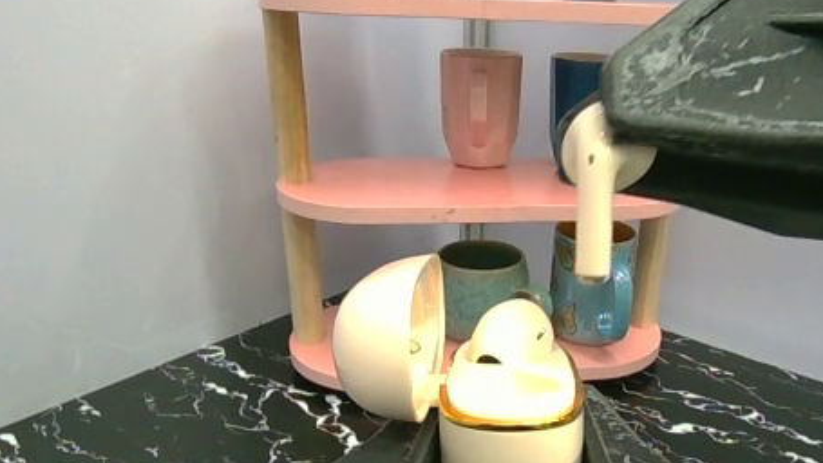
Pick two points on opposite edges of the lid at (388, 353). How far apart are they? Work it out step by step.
Real size ≈ 2.3 cm
Endpoints: (384, 267), (392, 418)
Apparent size = √((392 - 384)² + (418 - 267)²) = 151 px
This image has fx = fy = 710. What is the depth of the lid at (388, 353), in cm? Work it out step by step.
Distance from the camera = focal length × real size / apparent size = 710 × 2.3 / 151 = 10.8 cm
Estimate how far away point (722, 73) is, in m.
0.114
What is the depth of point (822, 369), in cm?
81.6
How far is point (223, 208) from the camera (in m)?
0.731
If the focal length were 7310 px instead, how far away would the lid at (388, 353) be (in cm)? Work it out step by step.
Distance from the camera = focal length × real size / apparent size = 7310 × 2.3 / 151 = 111.3 cm
